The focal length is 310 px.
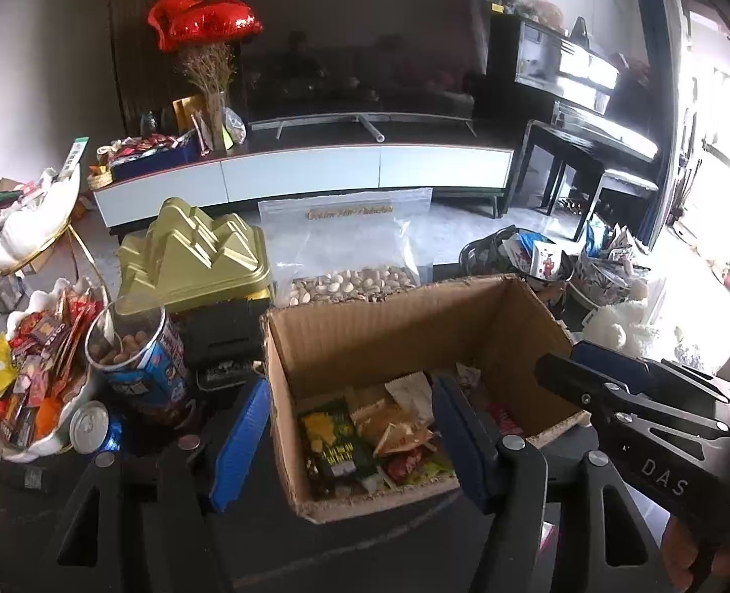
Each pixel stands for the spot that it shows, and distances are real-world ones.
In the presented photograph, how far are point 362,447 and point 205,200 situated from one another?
1220 mm

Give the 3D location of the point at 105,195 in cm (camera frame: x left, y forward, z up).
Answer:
(112.0, 94.6, 44.8)

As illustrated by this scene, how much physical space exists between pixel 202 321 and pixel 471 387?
0.315 m

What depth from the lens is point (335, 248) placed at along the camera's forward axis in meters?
0.373

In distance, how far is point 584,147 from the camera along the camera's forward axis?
4.237 feet

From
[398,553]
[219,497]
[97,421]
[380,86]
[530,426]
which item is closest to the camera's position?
[219,497]

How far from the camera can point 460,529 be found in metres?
0.235

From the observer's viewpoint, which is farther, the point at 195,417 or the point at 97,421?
the point at 195,417

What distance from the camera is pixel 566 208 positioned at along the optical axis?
170.8 centimetres

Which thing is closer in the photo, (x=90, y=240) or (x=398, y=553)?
(x=398, y=553)

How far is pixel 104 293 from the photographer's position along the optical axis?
29.0cm

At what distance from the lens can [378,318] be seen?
0.864 feet

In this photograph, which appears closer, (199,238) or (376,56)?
(199,238)

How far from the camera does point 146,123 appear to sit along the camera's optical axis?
3.446 ft

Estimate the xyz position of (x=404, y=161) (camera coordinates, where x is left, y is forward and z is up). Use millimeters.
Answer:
(-171, 1219, 569)

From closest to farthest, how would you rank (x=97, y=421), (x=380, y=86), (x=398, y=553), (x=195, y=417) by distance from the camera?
(x=97, y=421) → (x=398, y=553) → (x=195, y=417) → (x=380, y=86)

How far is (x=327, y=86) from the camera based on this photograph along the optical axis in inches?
46.31

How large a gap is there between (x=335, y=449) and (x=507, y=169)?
1492mm

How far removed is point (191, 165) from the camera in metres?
1.011

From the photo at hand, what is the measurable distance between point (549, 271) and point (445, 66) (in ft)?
4.370

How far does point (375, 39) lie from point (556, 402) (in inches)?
58.74

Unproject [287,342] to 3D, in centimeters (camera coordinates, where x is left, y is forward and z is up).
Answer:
(6.5, 25.7, -3.9)

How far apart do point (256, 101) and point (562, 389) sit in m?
1.497
